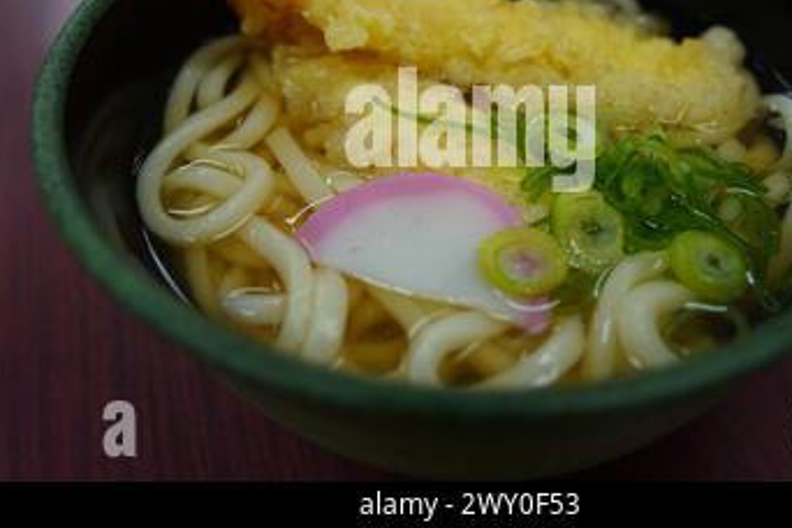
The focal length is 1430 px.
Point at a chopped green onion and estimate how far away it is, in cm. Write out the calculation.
Pixel: (522, 262)
Edge pixels: (478, 253), (566, 272)
Size in pixels = √((566 - 478)² + (272 - 253)²) = 90 px
True size ≈ 2.0 cm
Distance from the camera = focal length · true size / size in pixels = 1430 · 2.0 / 90 = 31.8 cm
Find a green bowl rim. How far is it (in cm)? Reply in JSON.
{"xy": [448, 399], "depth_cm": 25.7}
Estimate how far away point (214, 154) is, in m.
0.363
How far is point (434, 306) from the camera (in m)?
0.328
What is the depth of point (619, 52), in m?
0.379
